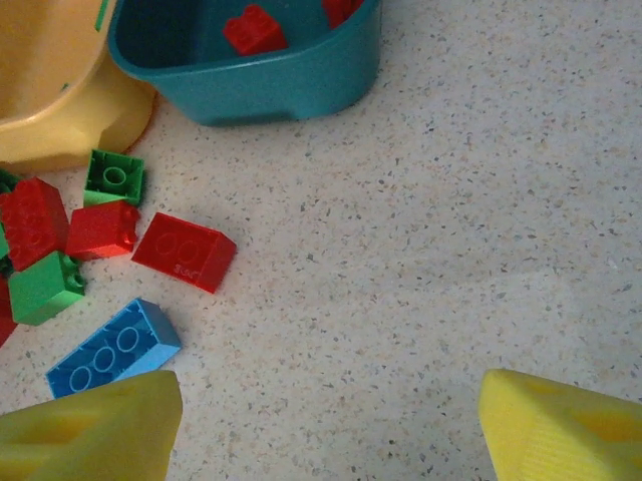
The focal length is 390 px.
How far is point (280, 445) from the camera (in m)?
0.188
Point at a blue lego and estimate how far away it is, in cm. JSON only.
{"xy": [138, 340], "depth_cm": 20.1}
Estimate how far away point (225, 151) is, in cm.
26.1
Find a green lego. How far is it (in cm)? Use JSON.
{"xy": [50, 286], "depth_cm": 23.8}
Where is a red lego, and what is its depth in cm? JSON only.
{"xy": [191, 253], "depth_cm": 21.3}
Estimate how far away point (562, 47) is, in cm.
22.6
